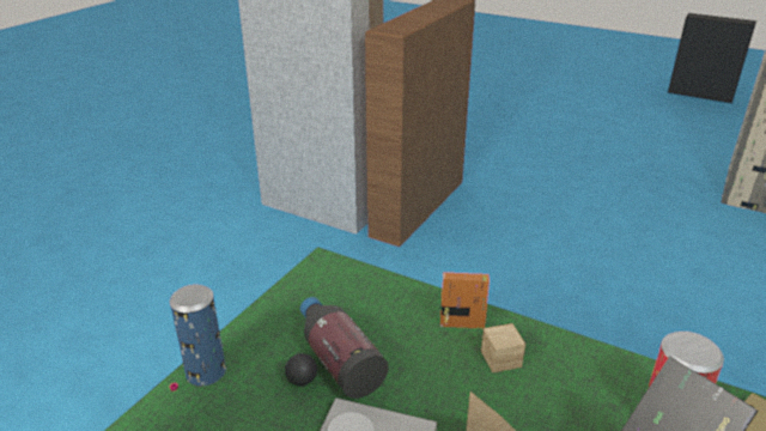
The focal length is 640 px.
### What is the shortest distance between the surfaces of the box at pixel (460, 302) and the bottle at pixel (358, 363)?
0.127 m

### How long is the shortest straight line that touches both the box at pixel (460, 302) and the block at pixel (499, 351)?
0.043 m

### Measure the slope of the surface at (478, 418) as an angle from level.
90°

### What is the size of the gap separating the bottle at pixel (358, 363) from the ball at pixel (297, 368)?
0.008 m

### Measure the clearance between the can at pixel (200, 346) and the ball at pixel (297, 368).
0.084 m

